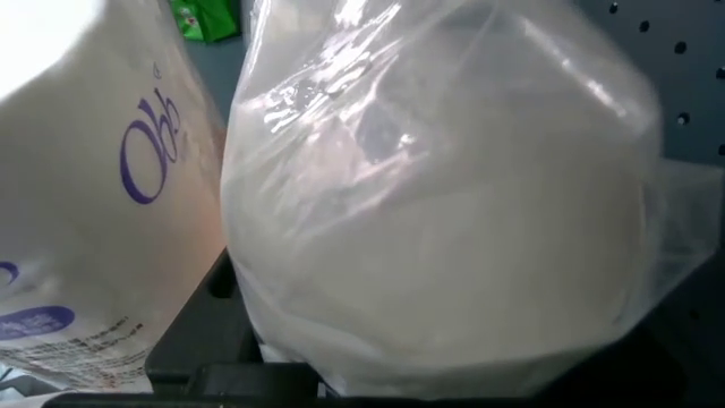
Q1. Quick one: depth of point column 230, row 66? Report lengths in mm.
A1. 374 millimeters

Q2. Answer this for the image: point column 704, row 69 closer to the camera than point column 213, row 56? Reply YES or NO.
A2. YES

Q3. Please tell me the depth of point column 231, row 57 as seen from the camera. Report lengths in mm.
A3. 385 millimeters

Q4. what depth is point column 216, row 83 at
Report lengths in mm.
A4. 354 millimeters

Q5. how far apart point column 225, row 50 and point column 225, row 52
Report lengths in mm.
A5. 4 millimeters

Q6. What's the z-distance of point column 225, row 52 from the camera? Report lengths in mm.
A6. 392 millimeters

